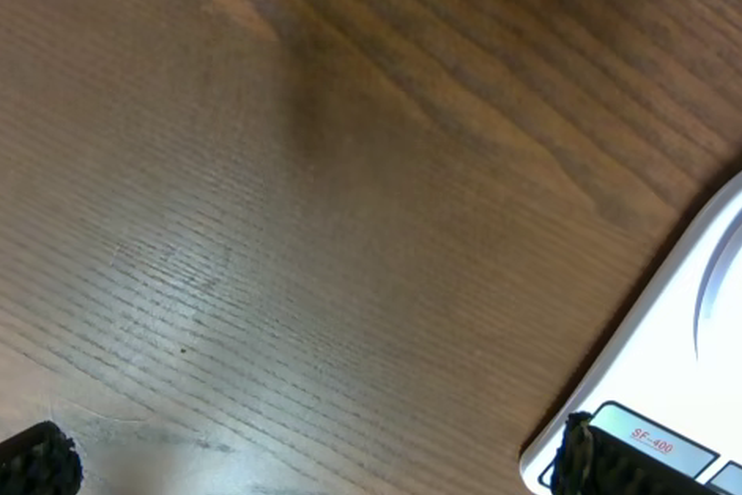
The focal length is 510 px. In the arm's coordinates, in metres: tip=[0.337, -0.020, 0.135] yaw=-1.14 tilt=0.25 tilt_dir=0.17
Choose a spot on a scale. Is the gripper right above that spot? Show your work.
Scale: pixel (676, 391)
Spot straight below the gripper: (294, 280)
Gap right in the image: about 0.174 m
Gap up in the image: about -0.046 m
Image right, in the arm's axes = (cos(yaw), sin(yaw)) = (cos(-1.14), sin(-1.14)) = (0.418, -0.909)
Image up, in the arm's axes = (-sin(yaw), cos(yaw)) = (0.909, 0.418)
Move = gap right * image right + gap up * image up = 0.174 * (0.418, -0.909) + (-0.046) * (0.909, 0.418) = (0.031, -0.177) m
New position = tip + move = (0.337, -0.020) + (0.031, -0.177) = (0.368, -0.197) m
Length of the move = sqrt(0.031^2 + (-0.177)^2) = 0.180 m
Lined up (within 0.02 m)? 0.180 >= 0.02, so no
